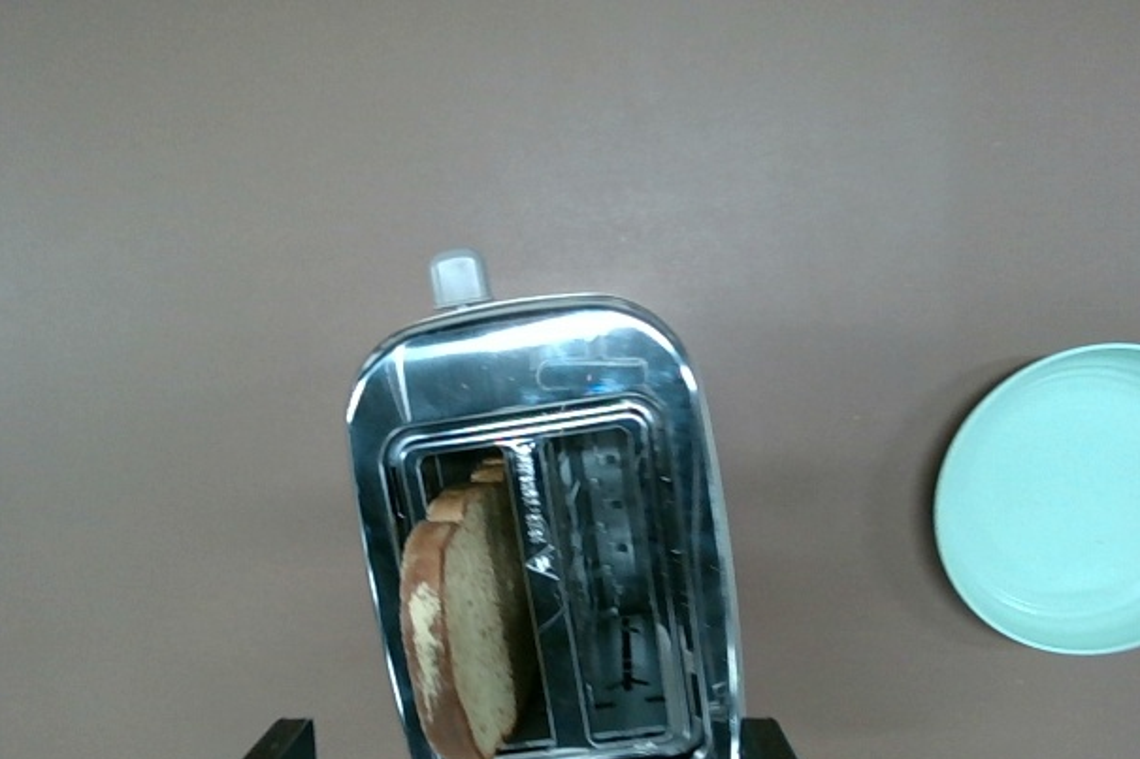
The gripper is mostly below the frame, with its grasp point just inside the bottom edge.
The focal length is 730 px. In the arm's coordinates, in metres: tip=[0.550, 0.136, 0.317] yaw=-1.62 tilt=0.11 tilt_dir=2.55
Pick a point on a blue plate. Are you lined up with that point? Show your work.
Blue plate: at (1052, 503)
Going straight down, the gripper lands at: (572, 539)
Offset right in the picture ≈ 0.300 m
Offset up in the picture ≈ -0.028 m (measured in the arm's xy plane; from this camera angle, the point appears above the landing spot)
Picture right, in the arm's axes = (cos(yaw), sin(yaw)) = (cos(-1.62), sin(-1.62)) = (-0.049, -0.999)
Picture up, in the arm's axes = (-sin(yaw), cos(yaw)) = (0.999, -0.049)
Move = offset right × picture right + offset up × picture up = 0.300 × (-0.049, -0.999) + (-0.028) × (0.999, -0.049) = (-0.043, -0.298) m
Target = tip + move = (0.550, 0.136) + (-0.043, -0.298) = (0.507, -0.162) m
Length of the move = √((-0.043)² + (-0.298)²) = 0.301 m
Lined up (within 0.02 m)? 0.301 ≥ 0.02, so no
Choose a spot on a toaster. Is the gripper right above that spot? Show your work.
Toaster: at (571, 387)
Going straight down, the gripper lands at: (572, 539)
Offset right in the picture ≈ 0.002 m
Offset up in the picture ≈ 0.066 m
Picture right, in the arm's axes = (cos(yaw), sin(yaw)) = (cos(-1.62), sin(-1.62)) = (-0.049, -0.999)
Picture up, in the arm's axes = (-sin(yaw), cos(yaw)) = (0.999, -0.049)
Move = offset right × picture right + offset up × picture up = 0.002 × (-0.049, -0.999) + 0.066 × (0.999, -0.049) = (0.066, -0.005) m
Target = tip + move = (0.550, 0.136) + (0.066, -0.005) = (0.616, 0.131) m
Length of the move = √(0.066² + (-0.005)²) = 0.066 m
Lined up (within 0.02 m)? 0.066 ≥ 0.02, so no
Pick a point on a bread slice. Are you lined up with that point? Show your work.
Bread slice: at (466, 620)
Going straight down, the gripper lands at: (572, 539)
Offset right in the picture ≈ -0.040 m
Offset up in the picture ≈ -0.022 m
Picture right, in the arm's axes = (cos(yaw), sin(yaw)) = (cos(-1.62), sin(-1.62)) = (-0.049, -0.999)
Picture up, in the arm's axes = (-sin(yaw), cos(yaw)) = (0.999, -0.049)
Move = offset right × picture right + offset up × picture up = -0.040 × (-0.049, -0.999) + (-0.022) × (0.999, -0.049) = (-0.020, 0.041) m
Target = tip + move = (0.550, 0.136) + (-0.020, 0.041) = (0.530, 0.177) m
Length of the move = √((-0.020)² + 0.041²) = 0.046 m
Lined up (within 0.02 m)? 0.046 ≥ 0.02, so no
